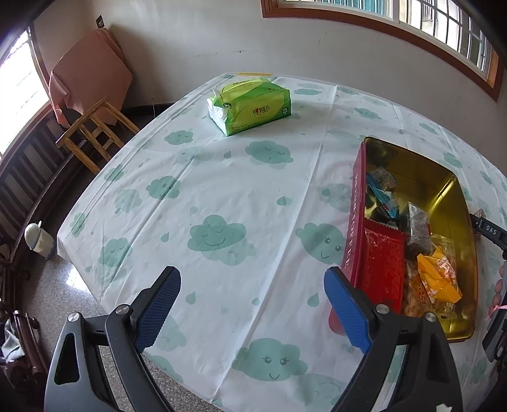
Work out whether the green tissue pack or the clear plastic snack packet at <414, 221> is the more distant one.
The green tissue pack
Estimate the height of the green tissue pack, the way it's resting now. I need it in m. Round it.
0.07 metres
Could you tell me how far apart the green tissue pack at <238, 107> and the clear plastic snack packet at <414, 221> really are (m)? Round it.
0.31 metres
